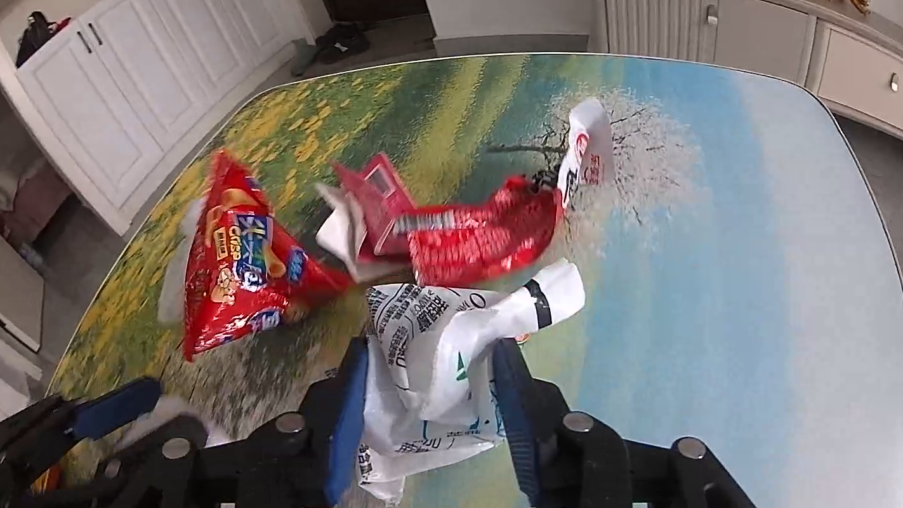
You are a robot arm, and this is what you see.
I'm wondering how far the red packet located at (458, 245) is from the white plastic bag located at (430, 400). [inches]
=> I'd say 2.5 in.
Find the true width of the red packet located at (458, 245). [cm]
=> The red packet located at (458, 245): about 3.0 cm.
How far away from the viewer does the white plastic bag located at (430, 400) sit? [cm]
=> Looks like 10.5 cm.
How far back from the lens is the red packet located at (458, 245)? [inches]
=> It's roughly 5.9 in from the lens.
